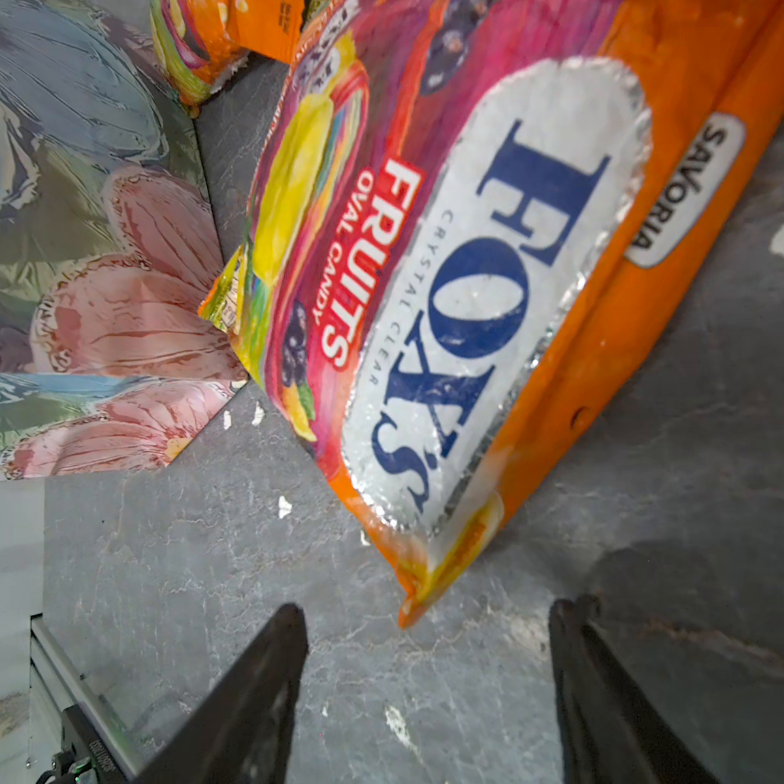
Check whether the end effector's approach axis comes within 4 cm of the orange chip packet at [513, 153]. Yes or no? No
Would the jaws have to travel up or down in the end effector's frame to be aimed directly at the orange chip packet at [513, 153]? Up
